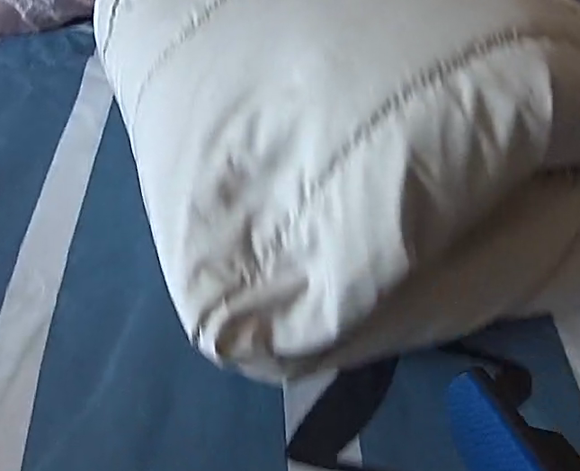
From where this photo was taken, how far away is the spot at pixel [412, 418]? A rough figure will do. 208 millimeters
the spot at pixel [130, 457] further than 400 millimeters from cam
Yes or no? no
Tell me how far it is between the spot at pixel [130, 457] and the spot at pixel [260, 59]. A rough figure will do. 152 millimeters
Please tell me the depth of the spot at pixel [264, 341] as seen from the camera. A rough figure will do. 171 millimeters
